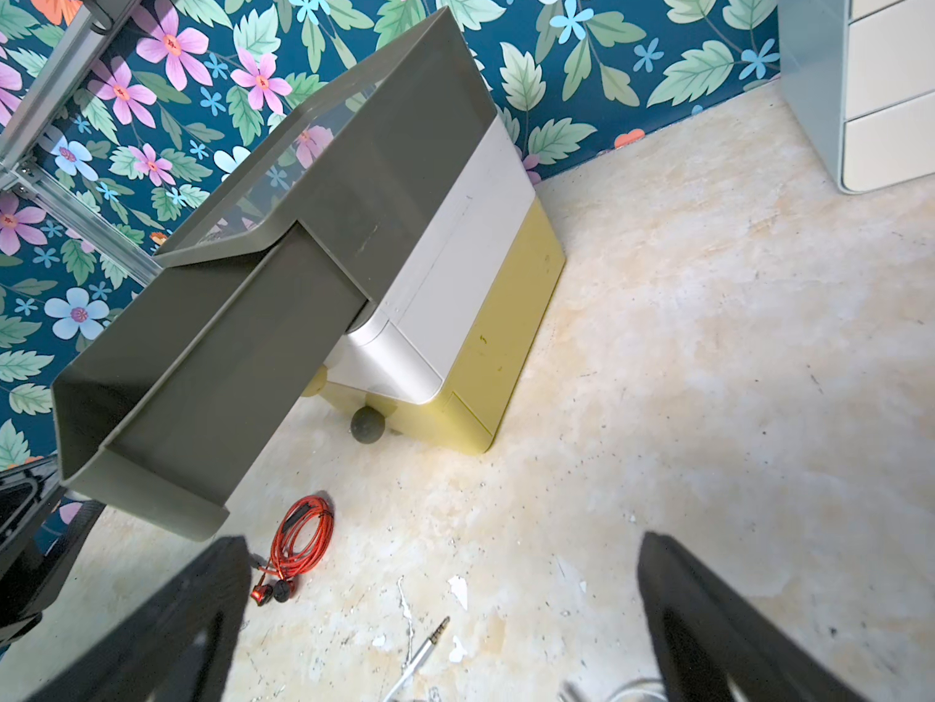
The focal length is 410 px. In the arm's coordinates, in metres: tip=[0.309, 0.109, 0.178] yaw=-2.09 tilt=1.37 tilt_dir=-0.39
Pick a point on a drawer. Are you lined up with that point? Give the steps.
Drawer: at (916, 147)
Spot straight below the gripper: (637, 701)
Offset right in the picture ≈ 0.250 m
Offset up in the picture ≈ 0.213 m
Picture right, in the arm's axes = (cos(yaw), sin(yaw)) = (cos(-2.09), sin(-2.09)) = (-0.496, -0.868)
Picture up, in the arm's axes = (-sin(yaw), cos(yaw)) = (0.868, -0.496)
Move = offset right · picture right + offset up · picture up = 0.250 · (-0.496, -0.868) + 0.213 · (0.868, -0.496) = (0.061, -0.323) m
New position = tip + move = (0.309, 0.109) + (0.061, -0.323) = (0.370, -0.214) m
Length of the move = √(0.061² + (-0.323)²) = 0.329 m
Lined up (within 0.02 m)? 0.329 ≥ 0.02, so no
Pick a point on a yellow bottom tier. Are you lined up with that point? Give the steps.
Yellow bottom tier: at (456, 422)
Spot straight below the gripper: (637, 701)
Offset right in the picture ≈ -0.058 m
Offset up in the picture ≈ 0.135 m
Picture right, in the arm's axes = (cos(yaw), sin(yaw)) = (cos(-2.09), sin(-2.09)) = (-0.496, -0.868)
Picture up, in the arm's axes = (-sin(yaw), cos(yaw)) = (0.868, -0.496)
Move = offset right · picture right + offset up · picture up = -0.058 · (-0.496, -0.868) + 0.135 · (0.868, -0.496) = (0.146, -0.017) m
New position = tip + move = (0.309, 0.109) + (0.146, -0.017) = (0.455, 0.092) m
Length of the move = √(0.146² + (-0.017)²) = 0.147 m
Lined up (within 0.02 m)? 0.147 ≥ 0.02, so no
